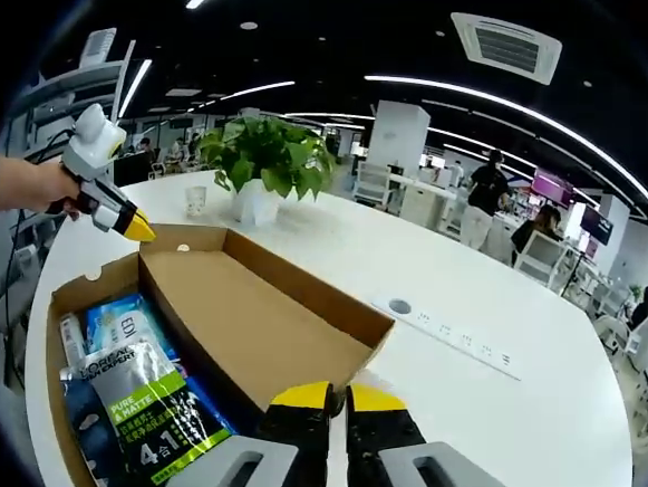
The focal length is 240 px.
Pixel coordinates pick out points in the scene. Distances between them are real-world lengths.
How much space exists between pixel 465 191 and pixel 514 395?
2746 mm

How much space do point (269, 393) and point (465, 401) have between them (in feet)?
0.787

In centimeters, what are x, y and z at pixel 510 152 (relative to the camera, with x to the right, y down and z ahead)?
(454.4, -247.9, 422.8)

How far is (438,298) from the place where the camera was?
0.415 m

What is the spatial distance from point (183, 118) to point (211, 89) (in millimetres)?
1096

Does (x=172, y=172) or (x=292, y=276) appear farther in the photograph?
(x=172, y=172)

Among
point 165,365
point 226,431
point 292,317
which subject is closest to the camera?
point 226,431

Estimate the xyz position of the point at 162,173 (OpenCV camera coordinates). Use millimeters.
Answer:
(-3358, -1559, 3937)

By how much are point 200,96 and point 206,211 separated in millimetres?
6149

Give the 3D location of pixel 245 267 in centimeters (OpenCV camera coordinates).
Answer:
(-11.3, 3.3, 32.7)

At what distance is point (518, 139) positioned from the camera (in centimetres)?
382.8

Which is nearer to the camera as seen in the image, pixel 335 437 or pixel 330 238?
pixel 335 437

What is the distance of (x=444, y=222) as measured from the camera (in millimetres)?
2823

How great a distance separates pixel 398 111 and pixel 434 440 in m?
5.696

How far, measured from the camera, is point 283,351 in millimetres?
180

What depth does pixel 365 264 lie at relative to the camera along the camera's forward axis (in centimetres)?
50.3

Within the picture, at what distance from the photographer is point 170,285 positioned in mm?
210

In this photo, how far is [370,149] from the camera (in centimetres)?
510.5

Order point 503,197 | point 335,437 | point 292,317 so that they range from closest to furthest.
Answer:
1. point 335,437
2. point 292,317
3. point 503,197

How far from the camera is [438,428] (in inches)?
6.69

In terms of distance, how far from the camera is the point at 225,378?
127mm

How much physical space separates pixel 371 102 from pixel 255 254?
595.9 cm

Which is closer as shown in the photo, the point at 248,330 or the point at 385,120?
the point at 248,330
